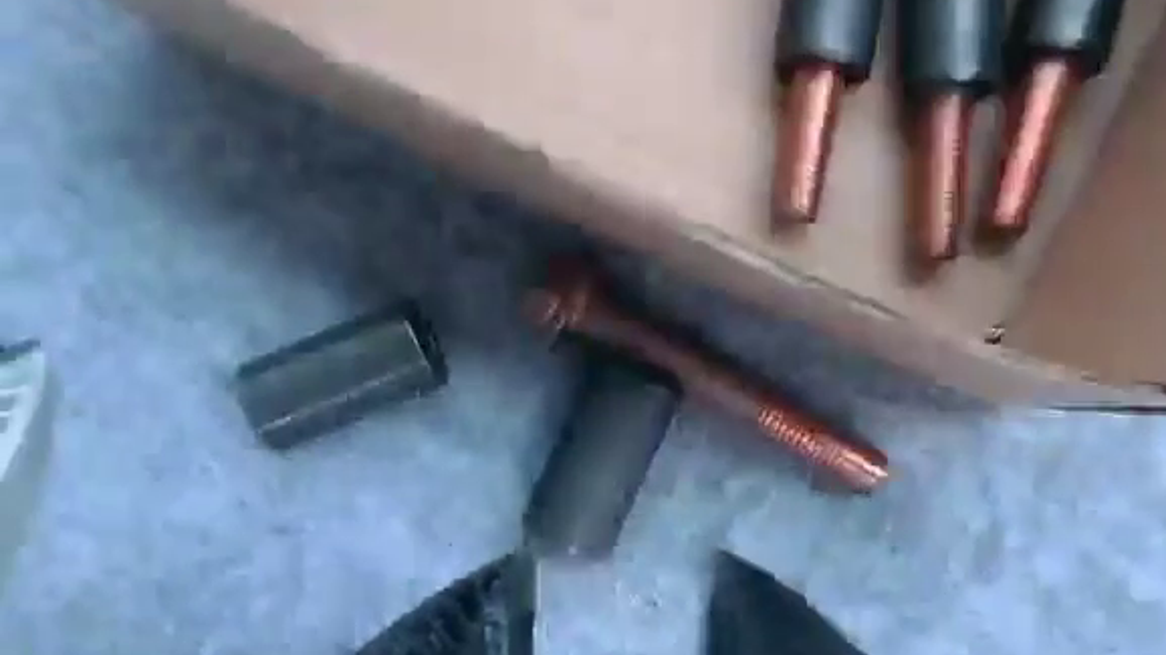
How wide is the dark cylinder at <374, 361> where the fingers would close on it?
1.7 cm.
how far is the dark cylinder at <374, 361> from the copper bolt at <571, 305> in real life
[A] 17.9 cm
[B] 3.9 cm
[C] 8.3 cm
[B]
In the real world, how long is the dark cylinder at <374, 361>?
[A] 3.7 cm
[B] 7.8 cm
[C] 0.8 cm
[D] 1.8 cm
[A]
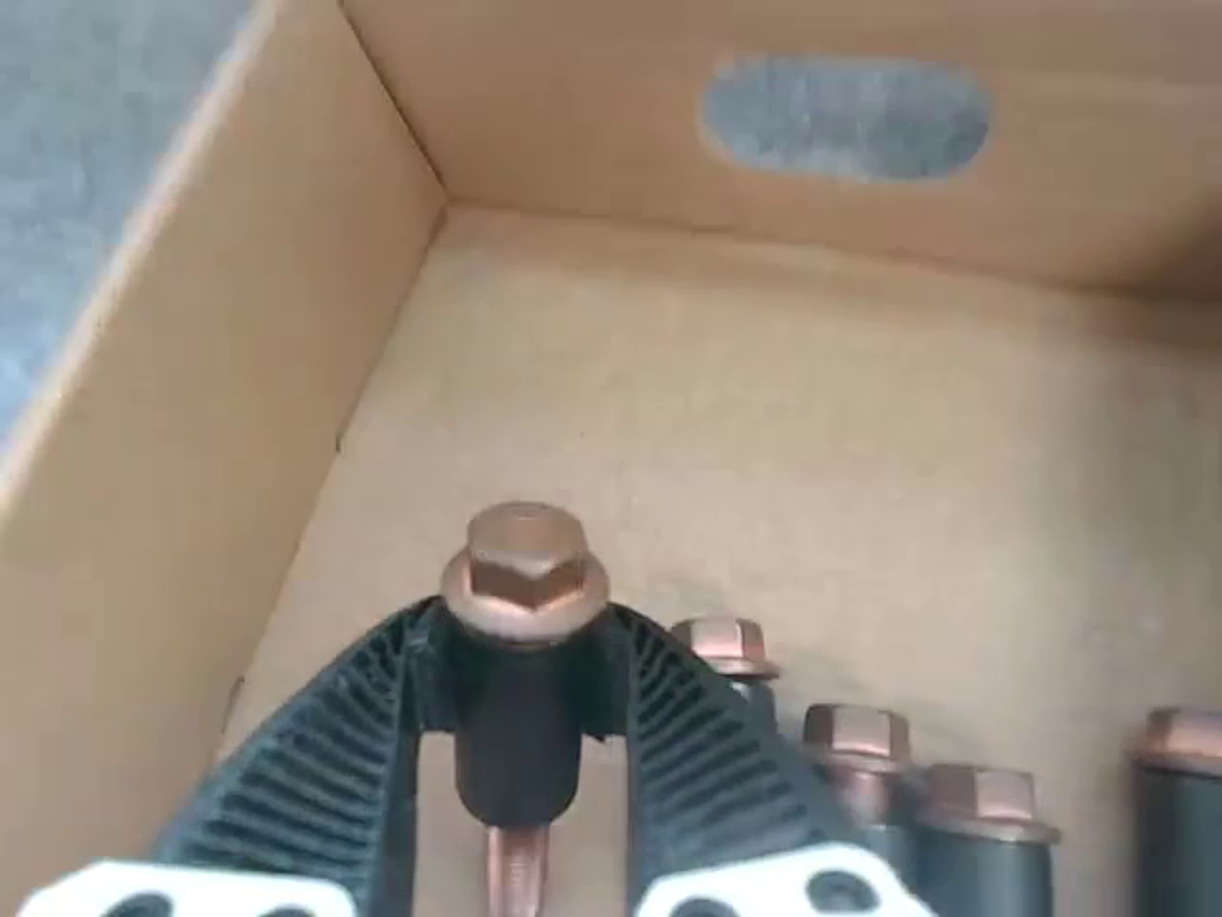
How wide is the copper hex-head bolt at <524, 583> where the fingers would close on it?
1.8 cm.
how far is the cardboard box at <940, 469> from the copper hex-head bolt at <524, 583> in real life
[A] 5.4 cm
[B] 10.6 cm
[B]
